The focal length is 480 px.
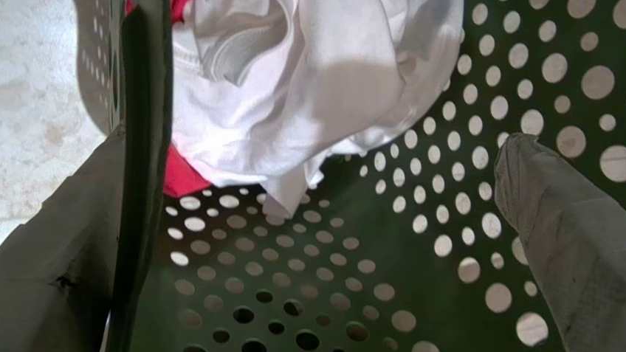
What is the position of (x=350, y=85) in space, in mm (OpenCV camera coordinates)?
(22, -56, 300)

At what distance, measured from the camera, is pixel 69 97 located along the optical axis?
0.412 metres

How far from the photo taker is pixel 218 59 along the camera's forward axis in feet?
1.002

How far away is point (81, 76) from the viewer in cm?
40.8

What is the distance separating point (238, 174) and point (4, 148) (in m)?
0.225

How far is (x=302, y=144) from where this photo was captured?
326mm

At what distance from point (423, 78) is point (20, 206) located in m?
0.381

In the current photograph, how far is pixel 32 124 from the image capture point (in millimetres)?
409

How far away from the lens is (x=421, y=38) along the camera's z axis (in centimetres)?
34.0

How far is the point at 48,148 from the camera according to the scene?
42.5cm

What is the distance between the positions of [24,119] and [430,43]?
0.343 metres

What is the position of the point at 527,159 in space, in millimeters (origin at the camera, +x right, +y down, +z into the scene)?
(61, -5, 141)

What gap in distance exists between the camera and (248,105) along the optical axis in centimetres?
32.5

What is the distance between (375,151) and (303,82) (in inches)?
4.51

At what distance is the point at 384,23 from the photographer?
0.958 ft

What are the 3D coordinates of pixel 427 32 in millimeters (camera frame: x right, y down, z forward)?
(78, -99, 337)

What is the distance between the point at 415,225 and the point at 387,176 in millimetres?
49

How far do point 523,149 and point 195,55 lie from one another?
223 mm
